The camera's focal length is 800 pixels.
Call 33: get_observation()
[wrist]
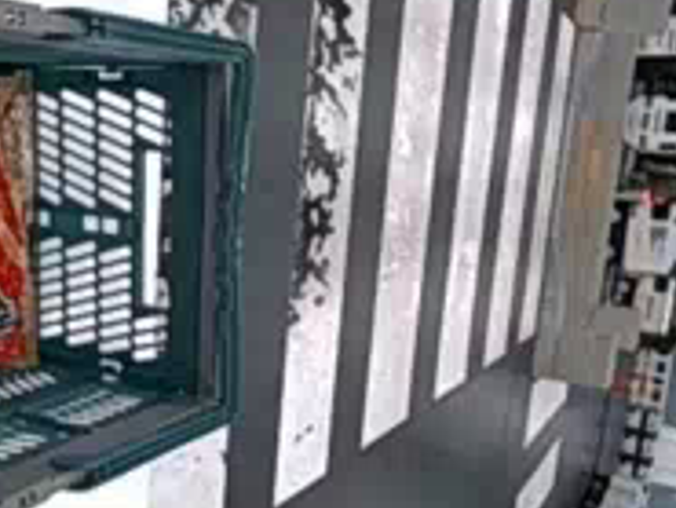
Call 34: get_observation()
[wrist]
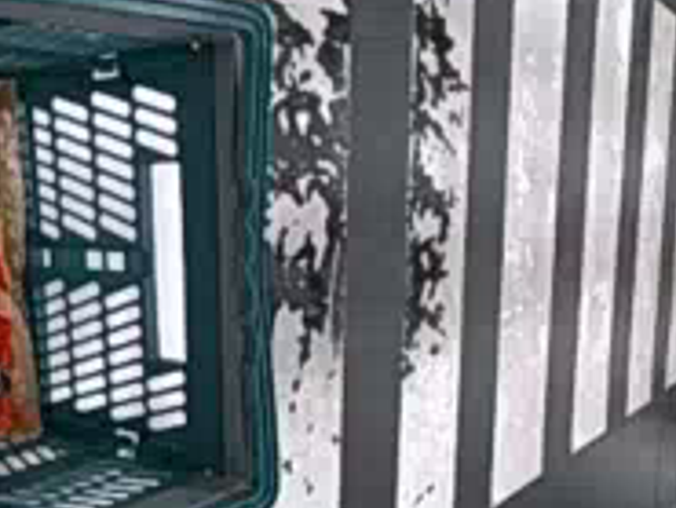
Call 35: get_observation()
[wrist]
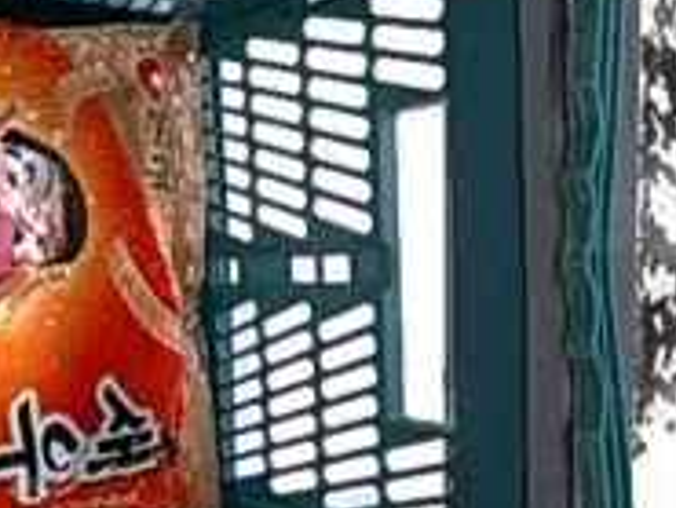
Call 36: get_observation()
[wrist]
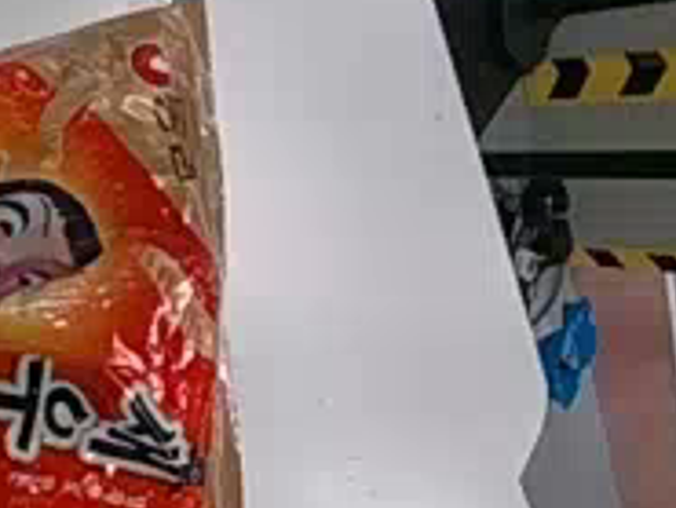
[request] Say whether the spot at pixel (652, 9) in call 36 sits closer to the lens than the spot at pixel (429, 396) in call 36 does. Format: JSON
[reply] {"estimate": false}
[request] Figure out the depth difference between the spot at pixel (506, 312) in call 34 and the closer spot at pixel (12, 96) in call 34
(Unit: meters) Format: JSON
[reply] {"estimate_m": 2.68}
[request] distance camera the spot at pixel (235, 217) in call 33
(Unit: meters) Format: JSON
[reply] {"estimate_m": 0.42}
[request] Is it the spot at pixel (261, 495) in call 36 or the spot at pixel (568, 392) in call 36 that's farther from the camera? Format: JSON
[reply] {"estimate": "spot at pixel (568, 392) in call 36"}
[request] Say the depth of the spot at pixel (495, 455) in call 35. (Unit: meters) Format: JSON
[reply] {"estimate_m": 0.20}
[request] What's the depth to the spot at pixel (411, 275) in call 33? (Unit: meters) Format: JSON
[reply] {"estimate_m": 3.53}
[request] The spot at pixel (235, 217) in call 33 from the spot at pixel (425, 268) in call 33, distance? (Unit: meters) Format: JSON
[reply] {"estimate_m": 3.30}
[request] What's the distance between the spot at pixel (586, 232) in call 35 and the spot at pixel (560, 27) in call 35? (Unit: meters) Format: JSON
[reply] {"estimate_m": 0.05}
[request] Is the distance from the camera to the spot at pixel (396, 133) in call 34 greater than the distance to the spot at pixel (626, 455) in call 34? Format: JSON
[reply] {"estimate": false}
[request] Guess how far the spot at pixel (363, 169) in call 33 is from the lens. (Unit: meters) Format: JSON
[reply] {"estimate_m": 2.92}
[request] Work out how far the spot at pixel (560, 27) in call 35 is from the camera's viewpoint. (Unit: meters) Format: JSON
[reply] {"estimate_m": 0.19}
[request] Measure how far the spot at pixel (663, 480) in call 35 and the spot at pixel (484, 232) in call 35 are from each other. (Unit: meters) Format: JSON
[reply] {"estimate_m": 2.29}
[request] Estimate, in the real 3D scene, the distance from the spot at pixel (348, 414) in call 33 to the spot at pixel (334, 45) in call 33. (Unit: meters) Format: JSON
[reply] {"estimate_m": 1.37}
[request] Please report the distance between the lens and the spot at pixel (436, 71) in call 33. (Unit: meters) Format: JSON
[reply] {"estimate_m": 3.47}
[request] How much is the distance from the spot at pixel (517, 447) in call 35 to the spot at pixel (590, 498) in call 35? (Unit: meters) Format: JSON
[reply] {"estimate_m": 0.02}
